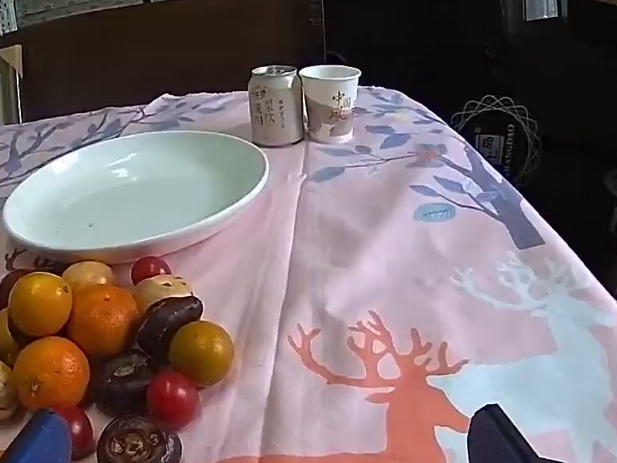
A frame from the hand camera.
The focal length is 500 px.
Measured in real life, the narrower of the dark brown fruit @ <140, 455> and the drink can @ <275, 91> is the dark brown fruit.
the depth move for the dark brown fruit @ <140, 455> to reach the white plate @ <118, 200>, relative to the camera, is farther
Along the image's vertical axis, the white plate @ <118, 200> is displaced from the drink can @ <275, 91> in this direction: down.
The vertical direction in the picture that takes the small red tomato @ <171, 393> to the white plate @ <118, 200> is up.
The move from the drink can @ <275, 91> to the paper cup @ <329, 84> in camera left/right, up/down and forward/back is 6.1 cm right, 0.4 cm up and 1.5 cm back.
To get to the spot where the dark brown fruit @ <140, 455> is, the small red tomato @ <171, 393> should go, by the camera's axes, 1.2 cm left, 2.6 cm down and 2.5 cm back.
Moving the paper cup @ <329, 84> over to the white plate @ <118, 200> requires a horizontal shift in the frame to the left.
